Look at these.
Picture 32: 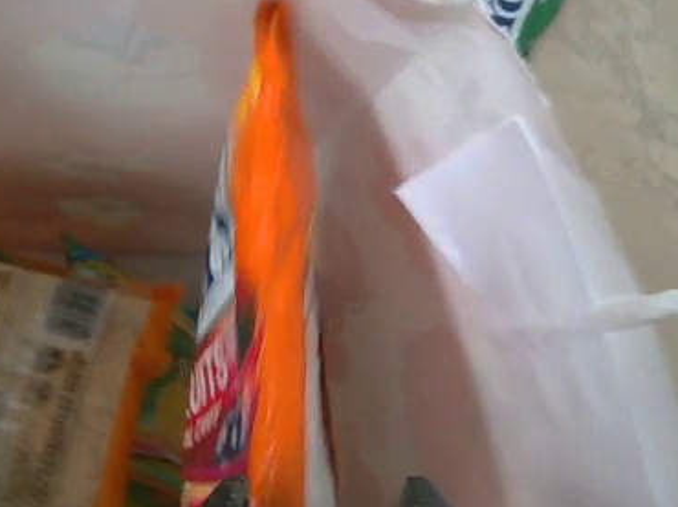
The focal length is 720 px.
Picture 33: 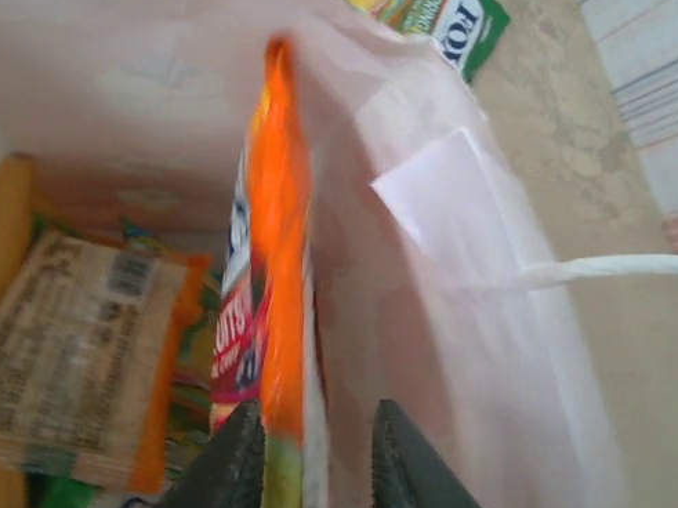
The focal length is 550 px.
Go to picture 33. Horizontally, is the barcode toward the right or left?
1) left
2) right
1
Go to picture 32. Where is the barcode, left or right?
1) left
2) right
1
